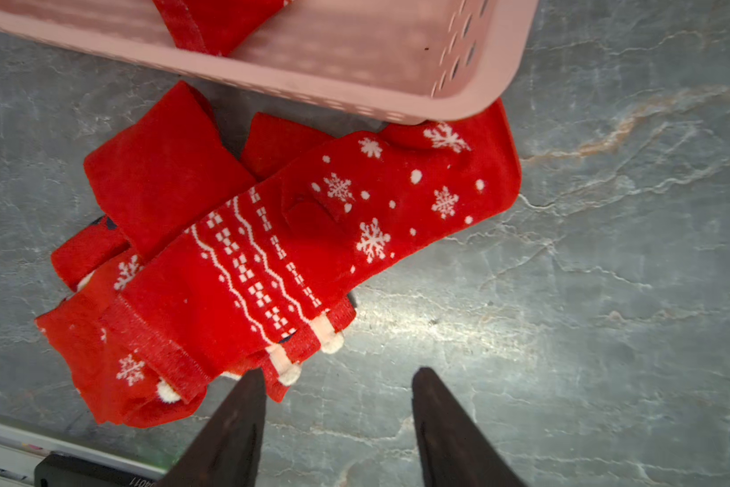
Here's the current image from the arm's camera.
Query: Before grasping the red socks at x=270, y=241, does the gripper need to go left?
Result: Yes.
Query: Along the approach direction, how far must the gripper still advance to reach the red socks at x=270, y=241? A rough figure will do.
Result: 0.08m.
